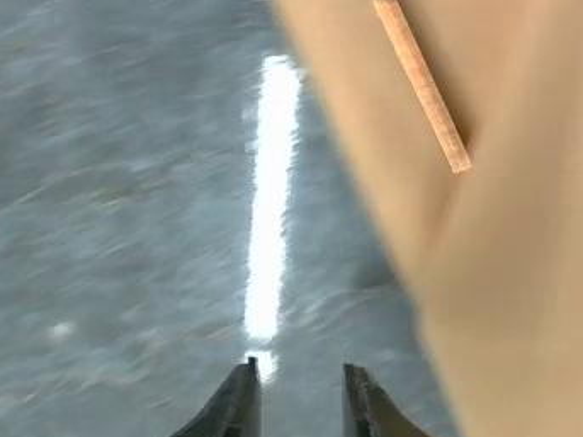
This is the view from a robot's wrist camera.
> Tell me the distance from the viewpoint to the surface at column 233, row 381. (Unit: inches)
5.1
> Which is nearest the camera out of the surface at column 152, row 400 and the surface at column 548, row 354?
surface at column 548, row 354
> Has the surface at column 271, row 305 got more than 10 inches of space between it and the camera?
no
